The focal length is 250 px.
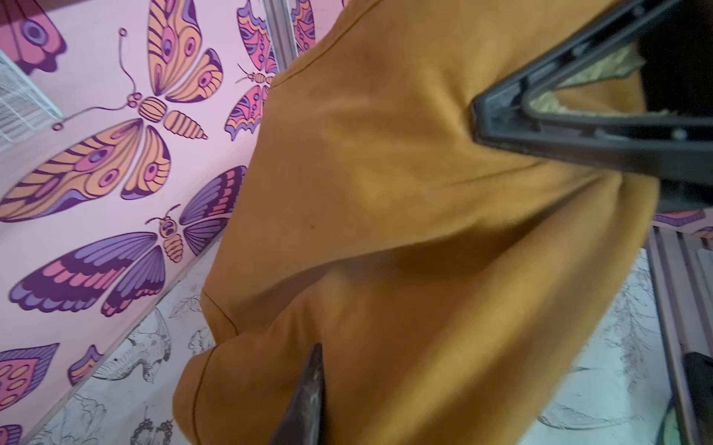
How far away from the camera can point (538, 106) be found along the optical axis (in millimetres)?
80

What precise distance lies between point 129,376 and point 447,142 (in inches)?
20.37

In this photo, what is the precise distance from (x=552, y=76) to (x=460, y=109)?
0.027 m

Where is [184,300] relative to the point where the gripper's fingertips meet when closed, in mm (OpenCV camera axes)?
(-279, 85, 340)

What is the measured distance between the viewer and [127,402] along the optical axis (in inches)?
13.74

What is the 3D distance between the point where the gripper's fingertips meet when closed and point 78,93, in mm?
440

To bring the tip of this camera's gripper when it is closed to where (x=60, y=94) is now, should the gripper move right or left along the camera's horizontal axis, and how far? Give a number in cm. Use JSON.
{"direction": "left", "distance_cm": 33.9}

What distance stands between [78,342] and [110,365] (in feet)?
0.186

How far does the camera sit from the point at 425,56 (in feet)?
0.269

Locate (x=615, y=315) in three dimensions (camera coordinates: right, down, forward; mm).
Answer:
(400, 134, 368)

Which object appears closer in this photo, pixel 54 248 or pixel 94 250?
pixel 54 248

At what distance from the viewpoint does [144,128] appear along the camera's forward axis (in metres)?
0.382

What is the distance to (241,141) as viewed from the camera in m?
0.553

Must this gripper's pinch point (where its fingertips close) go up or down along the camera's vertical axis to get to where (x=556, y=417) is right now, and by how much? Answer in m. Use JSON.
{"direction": "down", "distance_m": 0.178}

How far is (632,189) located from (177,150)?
53.3 centimetres

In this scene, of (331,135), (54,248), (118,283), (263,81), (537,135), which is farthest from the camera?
(263,81)

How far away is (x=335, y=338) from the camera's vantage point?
8.8cm

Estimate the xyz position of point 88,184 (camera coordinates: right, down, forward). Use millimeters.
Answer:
(-351, -43, 343)

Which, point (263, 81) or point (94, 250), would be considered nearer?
point (94, 250)

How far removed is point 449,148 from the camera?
0.083 m

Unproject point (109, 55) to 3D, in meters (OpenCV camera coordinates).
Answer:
(-0.306, -0.200, 0.325)

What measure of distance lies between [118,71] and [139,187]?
0.156 metres

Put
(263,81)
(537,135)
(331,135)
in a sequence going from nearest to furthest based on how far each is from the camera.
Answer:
(537,135) < (331,135) < (263,81)

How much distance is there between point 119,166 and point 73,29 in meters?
0.157

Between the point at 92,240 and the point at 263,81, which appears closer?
the point at 92,240

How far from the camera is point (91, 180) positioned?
13.57 inches

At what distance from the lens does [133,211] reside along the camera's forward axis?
40.2cm
